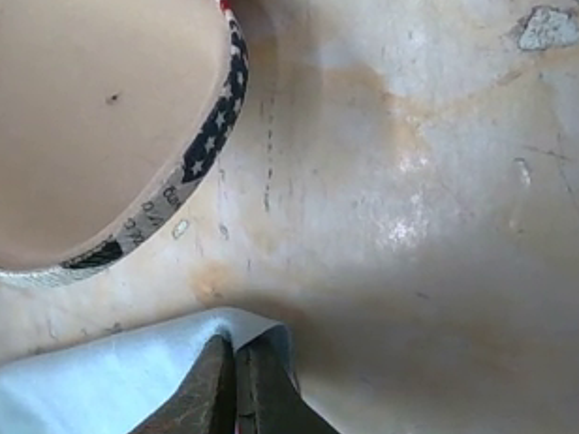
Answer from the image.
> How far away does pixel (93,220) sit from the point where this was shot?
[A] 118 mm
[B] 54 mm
[A] 118 mm
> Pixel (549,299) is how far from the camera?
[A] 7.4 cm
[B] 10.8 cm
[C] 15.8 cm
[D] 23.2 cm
[B] 10.8 cm
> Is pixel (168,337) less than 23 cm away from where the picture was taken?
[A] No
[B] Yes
[B] Yes
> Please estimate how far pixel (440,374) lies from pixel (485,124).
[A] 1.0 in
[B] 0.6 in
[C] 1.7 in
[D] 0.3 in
[C] 1.7 in
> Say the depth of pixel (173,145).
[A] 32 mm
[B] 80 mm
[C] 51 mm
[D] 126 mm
[D] 126 mm
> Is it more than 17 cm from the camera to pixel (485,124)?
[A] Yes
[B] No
[B] No
